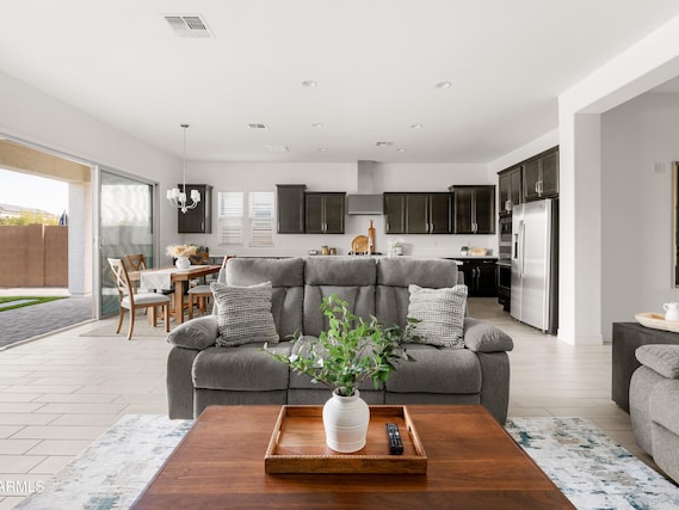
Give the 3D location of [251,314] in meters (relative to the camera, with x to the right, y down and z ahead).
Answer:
(-0.61, 0.41, 2.81)

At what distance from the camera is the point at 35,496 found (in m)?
1.81

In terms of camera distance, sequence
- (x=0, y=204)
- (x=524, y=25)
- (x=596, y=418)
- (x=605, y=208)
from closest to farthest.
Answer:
(x=596, y=418)
(x=524, y=25)
(x=605, y=208)
(x=0, y=204)

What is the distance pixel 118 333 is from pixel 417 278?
12.9ft

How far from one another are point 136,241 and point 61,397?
14.2ft

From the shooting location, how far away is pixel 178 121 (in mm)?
5788

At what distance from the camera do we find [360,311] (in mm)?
3096

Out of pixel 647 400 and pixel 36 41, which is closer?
pixel 647 400

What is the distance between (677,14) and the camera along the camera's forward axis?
3.14m

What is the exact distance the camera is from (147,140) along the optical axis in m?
6.85

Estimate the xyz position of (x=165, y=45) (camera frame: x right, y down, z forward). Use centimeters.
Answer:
(-152, -183, 359)

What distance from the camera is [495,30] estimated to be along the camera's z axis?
332 cm

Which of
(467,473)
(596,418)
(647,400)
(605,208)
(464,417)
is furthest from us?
(605,208)

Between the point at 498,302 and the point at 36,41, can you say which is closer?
the point at 36,41

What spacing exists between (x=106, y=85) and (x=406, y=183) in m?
5.81

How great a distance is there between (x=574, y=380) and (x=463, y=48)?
3007 millimetres

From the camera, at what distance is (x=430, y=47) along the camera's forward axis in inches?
142

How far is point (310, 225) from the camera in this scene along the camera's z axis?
8.32 m

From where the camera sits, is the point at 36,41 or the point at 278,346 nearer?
the point at 278,346

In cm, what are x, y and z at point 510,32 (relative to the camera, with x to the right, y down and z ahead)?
(140, -182, 335)

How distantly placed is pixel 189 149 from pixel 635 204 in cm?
696

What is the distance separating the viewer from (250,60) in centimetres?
388

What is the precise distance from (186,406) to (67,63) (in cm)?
352
